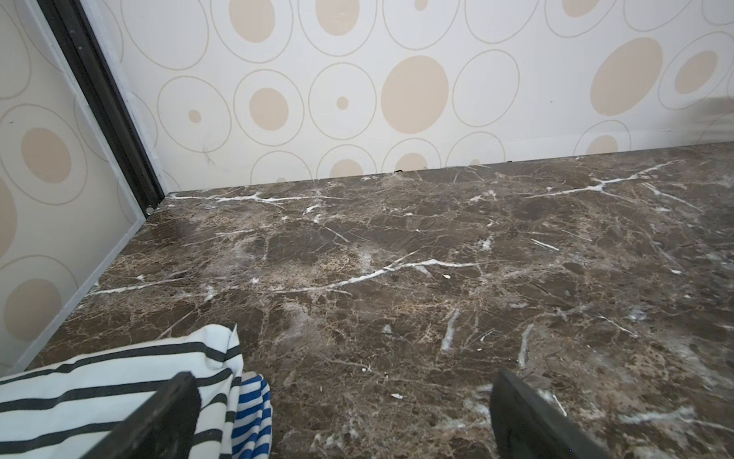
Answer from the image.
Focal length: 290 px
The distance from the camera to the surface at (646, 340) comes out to twenty-four centimetres.
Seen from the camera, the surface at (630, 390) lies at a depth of twenty-one centimetres.
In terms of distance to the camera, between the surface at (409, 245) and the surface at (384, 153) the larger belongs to the surface at (384, 153).
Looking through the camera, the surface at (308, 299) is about twenty-seven centimetres away.
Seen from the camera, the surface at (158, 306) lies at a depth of twenty-six centimetres.
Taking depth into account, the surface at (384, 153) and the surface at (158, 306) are thirty-seven centimetres apart.
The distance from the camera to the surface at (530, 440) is eight centimetres.
